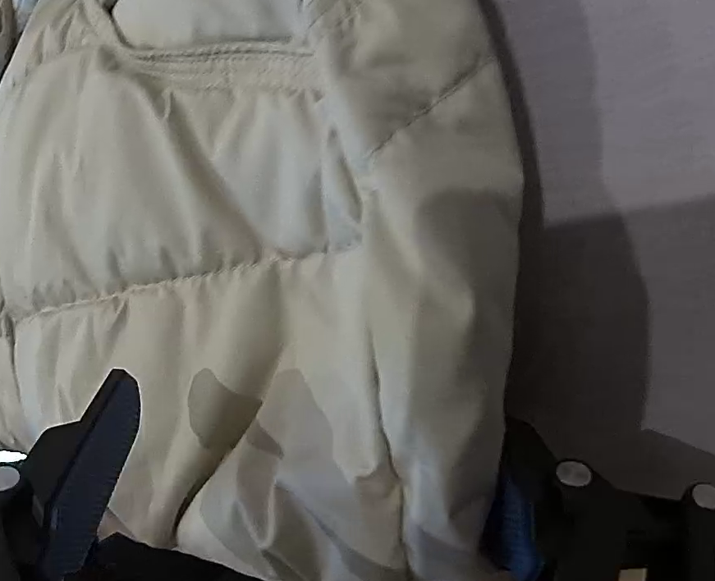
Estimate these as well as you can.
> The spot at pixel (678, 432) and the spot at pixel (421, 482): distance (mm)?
Close to 62 mm.
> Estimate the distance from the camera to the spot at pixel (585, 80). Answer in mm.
I'd estimate 97 mm.
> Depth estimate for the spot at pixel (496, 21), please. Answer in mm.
106 mm.
